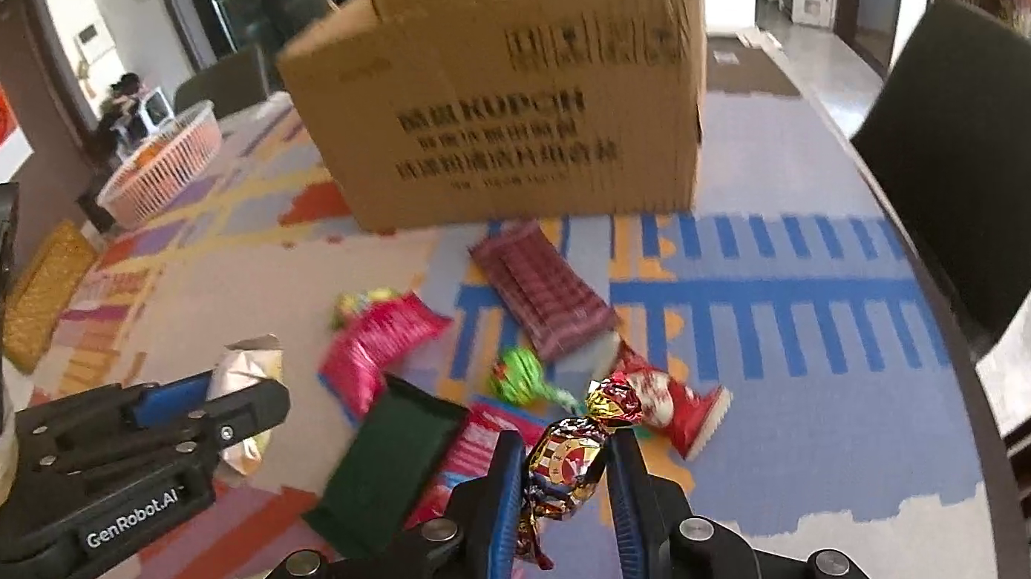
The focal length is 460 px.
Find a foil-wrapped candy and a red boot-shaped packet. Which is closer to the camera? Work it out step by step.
Foil-wrapped candy: pixel (565, 463), depth ≈ 11.1 cm
Red boot-shaped packet: pixel (680, 413), depth ≈ 18.1 cm
Comparison: 11.1 < 18.1
Closer: foil-wrapped candy
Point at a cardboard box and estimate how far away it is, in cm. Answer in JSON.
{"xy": [536, 81], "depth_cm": 20.5}
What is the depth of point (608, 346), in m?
0.23
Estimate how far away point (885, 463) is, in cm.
16.5
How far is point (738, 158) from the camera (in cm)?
30.9
